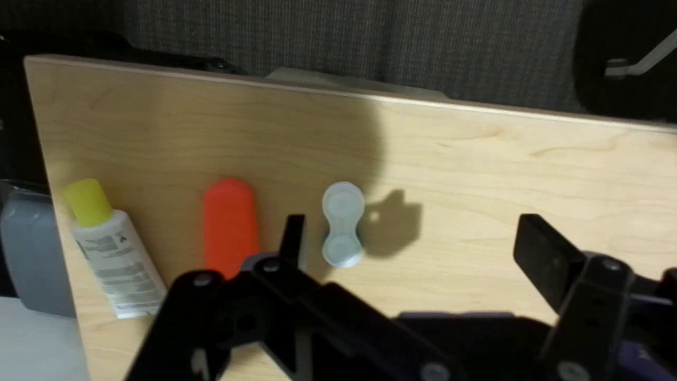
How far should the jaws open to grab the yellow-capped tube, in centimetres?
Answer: 4.0 centimetres
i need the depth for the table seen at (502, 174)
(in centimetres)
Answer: 28.0 centimetres
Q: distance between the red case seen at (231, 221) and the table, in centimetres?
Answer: 19.8 centimetres
